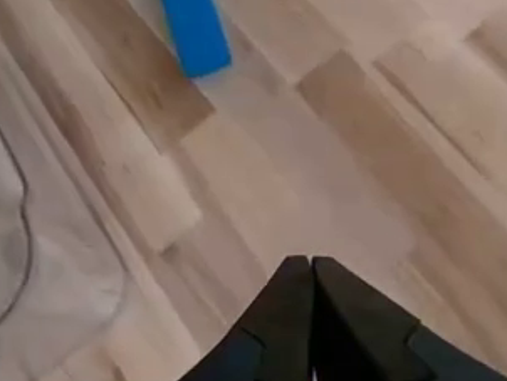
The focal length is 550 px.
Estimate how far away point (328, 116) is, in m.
0.318
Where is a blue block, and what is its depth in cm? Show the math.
Pixel: (195, 26)
Endpoints: (166, 18), (214, 3)
Apparent size = √((214 - 166)² + (18 - 3)²) = 50 px
True size ≈ 3.2 cm
Distance = focal length × true size / apparent size = 550 × 3.2 / 50 = 35.2 cm
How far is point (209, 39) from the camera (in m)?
0.335
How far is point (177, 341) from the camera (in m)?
0.300
